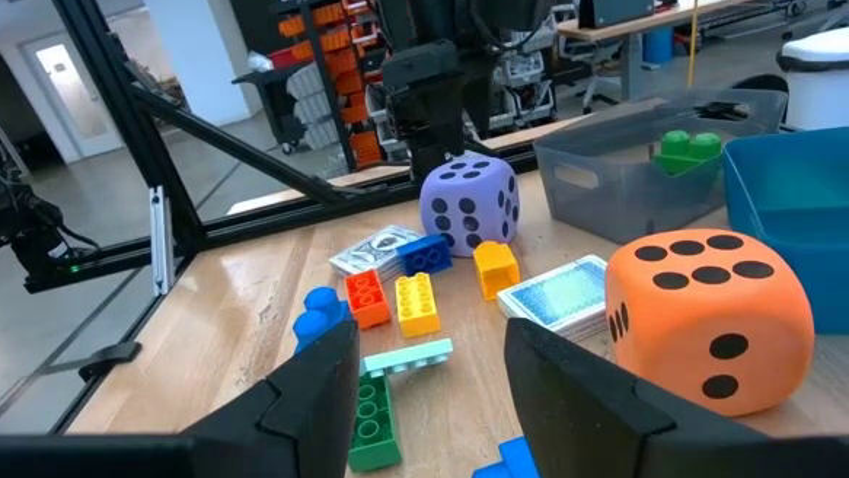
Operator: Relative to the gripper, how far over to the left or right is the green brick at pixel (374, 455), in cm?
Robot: left by 1.7 cm
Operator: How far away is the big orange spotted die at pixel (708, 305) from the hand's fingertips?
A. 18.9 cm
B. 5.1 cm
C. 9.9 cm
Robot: A
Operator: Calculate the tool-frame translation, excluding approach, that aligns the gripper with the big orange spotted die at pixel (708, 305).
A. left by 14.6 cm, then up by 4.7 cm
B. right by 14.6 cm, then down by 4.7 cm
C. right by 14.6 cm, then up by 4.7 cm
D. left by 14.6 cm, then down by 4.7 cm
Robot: B
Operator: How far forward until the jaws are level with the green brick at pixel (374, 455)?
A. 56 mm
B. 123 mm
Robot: B
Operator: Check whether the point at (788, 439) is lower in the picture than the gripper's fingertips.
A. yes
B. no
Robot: A
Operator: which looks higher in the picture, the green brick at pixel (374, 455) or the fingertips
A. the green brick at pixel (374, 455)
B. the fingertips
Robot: B
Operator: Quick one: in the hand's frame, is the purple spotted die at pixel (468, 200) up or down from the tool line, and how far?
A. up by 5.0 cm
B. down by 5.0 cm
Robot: B
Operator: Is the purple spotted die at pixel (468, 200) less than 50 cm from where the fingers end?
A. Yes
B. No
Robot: A
